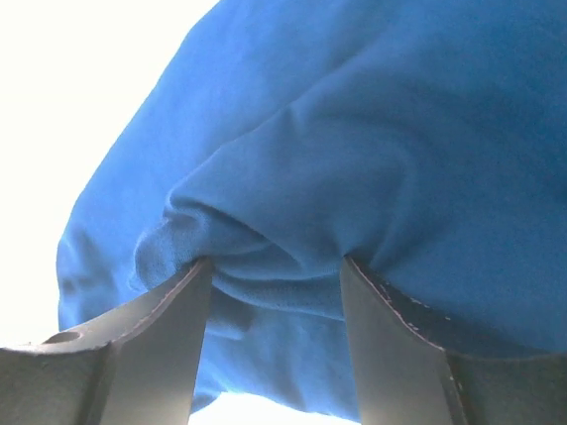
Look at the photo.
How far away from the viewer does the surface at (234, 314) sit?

~16.6cm

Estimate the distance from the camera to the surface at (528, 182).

~11.4cm

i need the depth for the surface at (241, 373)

~17.4cm

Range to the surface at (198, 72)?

~17.5cm

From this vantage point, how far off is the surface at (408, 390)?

~7.3cm

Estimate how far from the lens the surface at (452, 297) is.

~12.0cm

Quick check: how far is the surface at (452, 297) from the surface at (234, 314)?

~8.8cm

